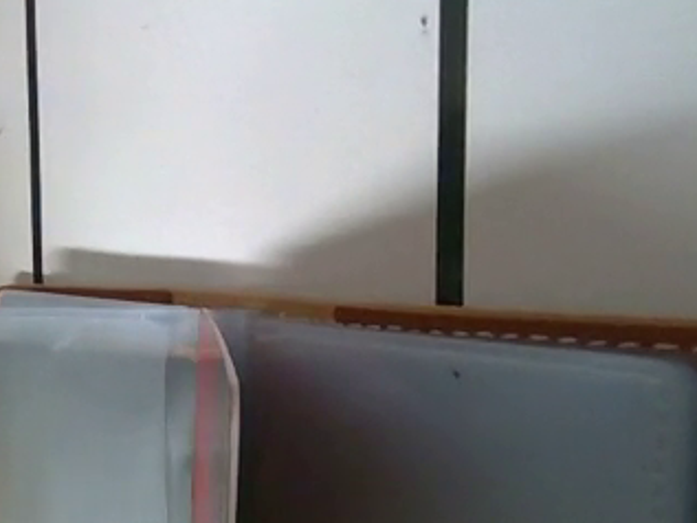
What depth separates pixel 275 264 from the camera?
0.425 feet

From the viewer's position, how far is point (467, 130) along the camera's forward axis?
0.358 ft

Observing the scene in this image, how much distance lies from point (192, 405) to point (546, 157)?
60 millimetres

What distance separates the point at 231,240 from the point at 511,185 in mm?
48

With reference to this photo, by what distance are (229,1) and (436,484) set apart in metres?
0.080

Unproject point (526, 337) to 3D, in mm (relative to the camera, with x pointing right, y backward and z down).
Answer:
(20, -102, 9)

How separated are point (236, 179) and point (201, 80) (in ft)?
0.059

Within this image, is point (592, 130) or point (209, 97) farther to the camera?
point (209, 97)

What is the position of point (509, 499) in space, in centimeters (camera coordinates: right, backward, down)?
(1.7, -9.3, 2.5)

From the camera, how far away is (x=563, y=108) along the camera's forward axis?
101 mm

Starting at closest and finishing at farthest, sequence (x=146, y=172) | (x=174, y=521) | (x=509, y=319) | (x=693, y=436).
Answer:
1. (x=693, y=436)
2. (x=509, y=319)
3. (x=174, y=521)
4. (x=146, y=172)

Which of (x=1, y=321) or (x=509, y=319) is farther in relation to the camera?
(x=1, y=321)

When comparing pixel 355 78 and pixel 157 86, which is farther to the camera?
pixel 157 86

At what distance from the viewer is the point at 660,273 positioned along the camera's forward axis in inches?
3.70

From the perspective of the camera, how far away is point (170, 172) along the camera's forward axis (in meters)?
0.145

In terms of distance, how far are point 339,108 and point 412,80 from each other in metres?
0.012

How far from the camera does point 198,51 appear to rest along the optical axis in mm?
141

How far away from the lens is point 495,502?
9.4 cm

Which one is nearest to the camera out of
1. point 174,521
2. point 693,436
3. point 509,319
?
point 693,436

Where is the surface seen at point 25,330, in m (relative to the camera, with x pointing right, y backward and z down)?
(-0.059, -0.151, 0.012)

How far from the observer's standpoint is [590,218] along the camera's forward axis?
0.099 meters

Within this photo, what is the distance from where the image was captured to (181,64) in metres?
0.144

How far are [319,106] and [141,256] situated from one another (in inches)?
1.83
